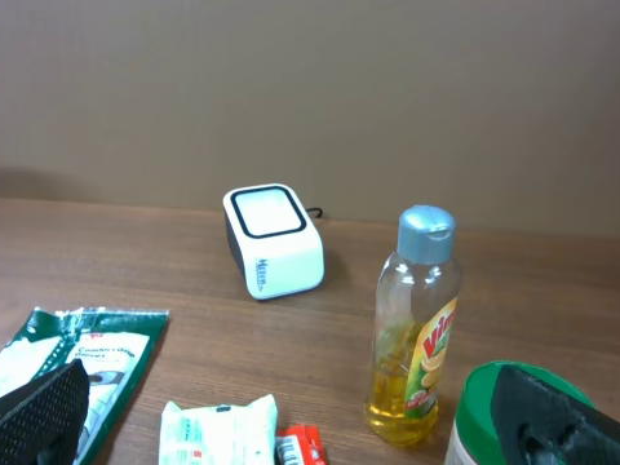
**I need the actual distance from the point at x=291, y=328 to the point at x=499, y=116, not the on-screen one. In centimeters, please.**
approx. 37.8cm

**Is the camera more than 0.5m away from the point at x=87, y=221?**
yes

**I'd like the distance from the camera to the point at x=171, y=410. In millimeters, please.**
approx. 290mm

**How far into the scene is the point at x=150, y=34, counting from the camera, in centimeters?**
approx. 56.2cm

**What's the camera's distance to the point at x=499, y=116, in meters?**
approx. 0.541m

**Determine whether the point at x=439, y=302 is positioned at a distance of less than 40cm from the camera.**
yes

